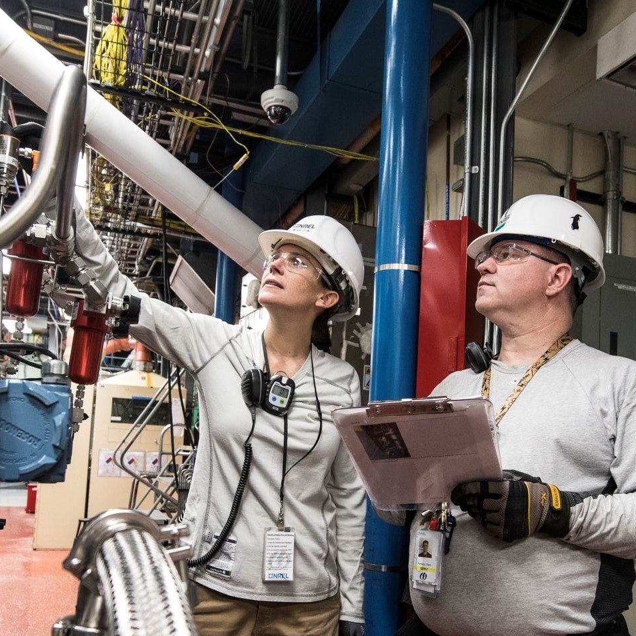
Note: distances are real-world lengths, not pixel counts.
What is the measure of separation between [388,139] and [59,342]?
5.65m

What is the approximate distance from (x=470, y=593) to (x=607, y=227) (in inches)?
82.0

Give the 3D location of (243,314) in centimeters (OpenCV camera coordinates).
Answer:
(-42, -2, 351)

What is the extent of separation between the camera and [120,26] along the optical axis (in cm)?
257

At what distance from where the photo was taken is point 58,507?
5.73 m

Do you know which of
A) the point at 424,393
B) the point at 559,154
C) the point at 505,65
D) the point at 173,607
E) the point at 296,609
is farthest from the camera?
the point at 559,154

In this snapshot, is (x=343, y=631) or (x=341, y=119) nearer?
(x=343, y=631)

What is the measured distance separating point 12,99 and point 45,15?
24.8 inches

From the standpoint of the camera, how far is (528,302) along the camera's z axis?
1.45 metres

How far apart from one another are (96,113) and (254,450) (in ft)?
5.72

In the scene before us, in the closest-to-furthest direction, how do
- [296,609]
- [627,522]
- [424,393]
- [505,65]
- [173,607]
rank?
1. [173,607]
2. [627,522]
3. [296,609]
4. [424,393]
5. [505,65]

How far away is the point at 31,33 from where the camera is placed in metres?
3.27

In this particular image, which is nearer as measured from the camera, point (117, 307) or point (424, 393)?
point (117, 307)

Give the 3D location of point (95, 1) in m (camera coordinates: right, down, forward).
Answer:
(-1.04, -1.48, 2.98)

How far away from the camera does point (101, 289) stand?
1.22 metres

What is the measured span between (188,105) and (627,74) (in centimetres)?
187

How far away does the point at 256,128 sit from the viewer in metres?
3.88

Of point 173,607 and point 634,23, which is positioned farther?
point 634,23

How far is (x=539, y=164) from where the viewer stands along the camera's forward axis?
2.76 m

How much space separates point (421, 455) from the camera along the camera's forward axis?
1.19m

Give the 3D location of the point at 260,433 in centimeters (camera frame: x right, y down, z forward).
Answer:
(-14, 28, 155)

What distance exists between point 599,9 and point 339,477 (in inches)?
79.1

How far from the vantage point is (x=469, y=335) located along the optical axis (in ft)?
6.48
